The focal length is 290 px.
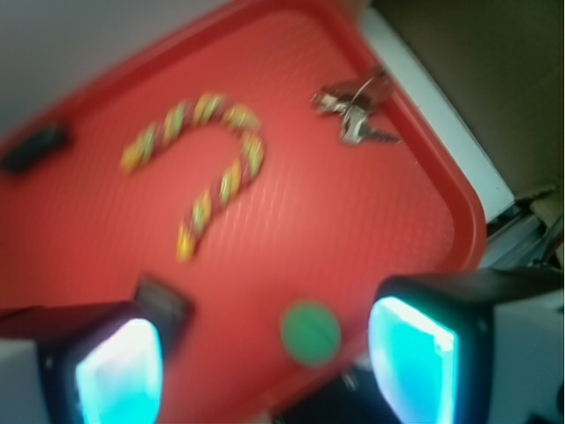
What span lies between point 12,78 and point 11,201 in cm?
11.2

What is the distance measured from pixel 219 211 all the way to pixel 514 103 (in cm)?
23.7

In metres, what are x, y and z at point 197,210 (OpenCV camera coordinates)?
(-0.054, -0.004, 0.220)

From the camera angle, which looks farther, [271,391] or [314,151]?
[314,151]

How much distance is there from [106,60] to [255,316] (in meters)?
0.26

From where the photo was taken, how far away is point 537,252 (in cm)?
21.1

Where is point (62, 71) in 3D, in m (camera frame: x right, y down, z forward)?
(-0.186, -0.130, 0.245)

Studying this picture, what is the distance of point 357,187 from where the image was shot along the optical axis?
0.772 ft

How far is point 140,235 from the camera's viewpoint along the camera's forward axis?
234 mm

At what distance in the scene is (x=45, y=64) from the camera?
23.6 cm

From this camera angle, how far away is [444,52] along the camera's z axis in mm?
229

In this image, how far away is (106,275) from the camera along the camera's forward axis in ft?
0.75

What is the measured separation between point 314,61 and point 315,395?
0.27 meters

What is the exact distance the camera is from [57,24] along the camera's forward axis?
0.702 feet

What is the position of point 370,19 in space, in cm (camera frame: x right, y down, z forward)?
(9.8, -18.9, 26.8)

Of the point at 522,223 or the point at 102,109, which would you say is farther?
the point at 102,109

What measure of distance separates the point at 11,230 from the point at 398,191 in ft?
1.10

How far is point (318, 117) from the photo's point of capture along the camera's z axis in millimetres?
246

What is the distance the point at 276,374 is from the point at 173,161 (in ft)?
0.62

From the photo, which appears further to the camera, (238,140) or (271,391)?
(238,140)

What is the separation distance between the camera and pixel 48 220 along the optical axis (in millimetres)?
239
